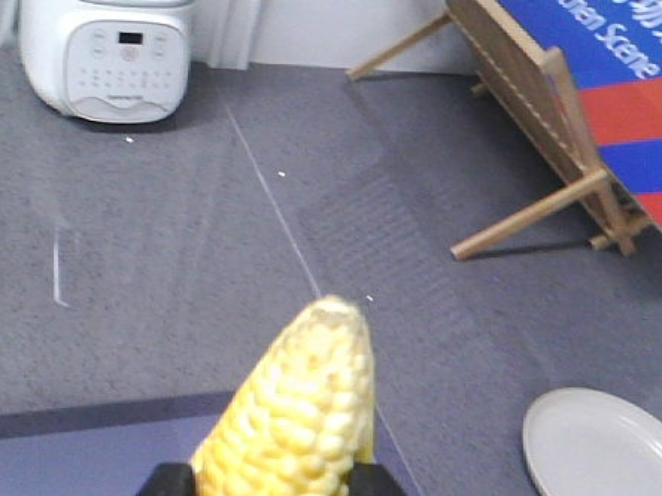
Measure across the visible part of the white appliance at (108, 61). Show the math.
Physical size ≈ 21.0 cm
Opposite edges: (23, 61), (190, 61)
Size in pixels = 190 − 23 = 167 px
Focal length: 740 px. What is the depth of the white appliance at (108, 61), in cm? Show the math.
Depth = focal length × physical size / size in pixels = 740 × 21.0 / 167 = 93.1 cm
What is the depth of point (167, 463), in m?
0.115
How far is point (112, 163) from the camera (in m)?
0.910
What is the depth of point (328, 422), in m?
0.111
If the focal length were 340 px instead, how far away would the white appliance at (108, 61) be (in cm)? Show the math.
Depth = focal length × physical size / size in pixels = 340 × 21.0 / 167 = 42.8 cm
